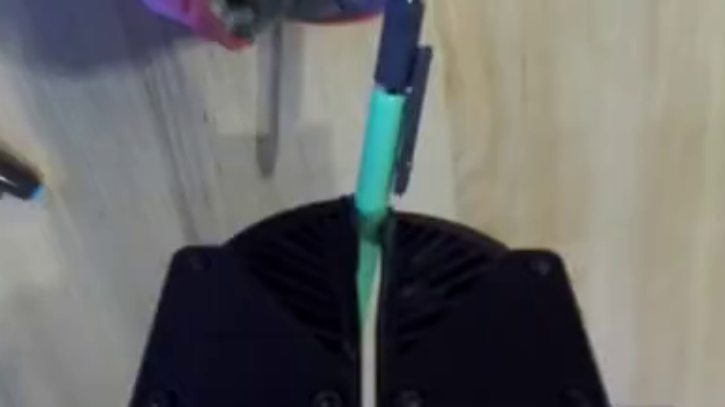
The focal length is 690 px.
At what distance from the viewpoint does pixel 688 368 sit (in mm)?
518

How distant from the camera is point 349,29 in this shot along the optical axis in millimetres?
301

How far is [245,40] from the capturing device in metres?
0.224

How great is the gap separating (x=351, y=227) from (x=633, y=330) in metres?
0.357

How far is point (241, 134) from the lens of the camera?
0.297m

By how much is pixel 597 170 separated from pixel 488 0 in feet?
0.432

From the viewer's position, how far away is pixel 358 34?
0.998 ft

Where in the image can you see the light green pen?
(383,113)

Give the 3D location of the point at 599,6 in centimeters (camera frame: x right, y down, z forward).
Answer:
(12.4, -10.3, 35.6)

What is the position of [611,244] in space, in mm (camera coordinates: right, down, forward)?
(153, 25, 428)

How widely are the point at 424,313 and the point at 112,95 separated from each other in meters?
0.174

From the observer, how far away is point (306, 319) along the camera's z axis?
15.1 cm

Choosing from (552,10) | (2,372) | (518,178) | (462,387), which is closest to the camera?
(462,387)

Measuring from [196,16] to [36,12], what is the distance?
8.9 cm

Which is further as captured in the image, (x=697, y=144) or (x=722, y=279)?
(x=722, y=279)

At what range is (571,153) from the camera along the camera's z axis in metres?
0.386

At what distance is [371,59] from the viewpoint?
311mm

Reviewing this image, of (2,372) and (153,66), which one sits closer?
(153,66)
